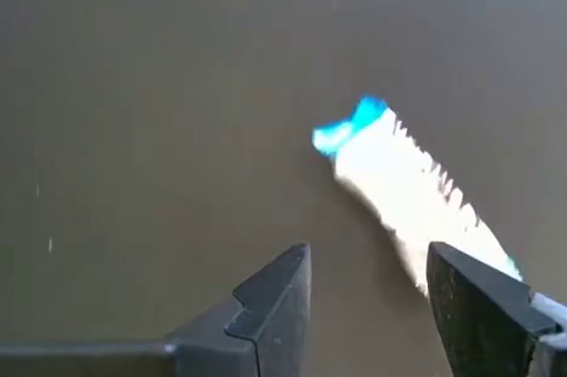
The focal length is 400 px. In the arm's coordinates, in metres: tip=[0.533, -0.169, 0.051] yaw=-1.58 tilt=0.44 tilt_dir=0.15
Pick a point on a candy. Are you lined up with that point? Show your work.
Candy: at (409, 190)
Spot straight below the gripper: (373, 246)
Gap right in the picture: about 0.013 m
Gap up in the picture: about 0.021 m
Picture right, in the arm's axes = (cos(yaw), sin(yaw)) = (cos(-1.58), sin(-1.58)) = (-0.009, -1.000)
Picture up, in the arm's axes = (-sin(yaw), cos(yaw)) = (1.000, -0.009)
Move = gap right * picture right + gap up * picture up = 0.013 * (-0.009, -1.000) + 0.021 * (1.000, -0.009) = (0.021, -0.013) m
Target = tip + move = (0.533, -0.169) + (0.021, -0.013) = (0.554, -0.182) m
Length of the move = sqrt(0.021^2 + (-0.013)^2) = 0.025 m
Lined up (within 0.02 m)? 0.025 >= 0.02, so no
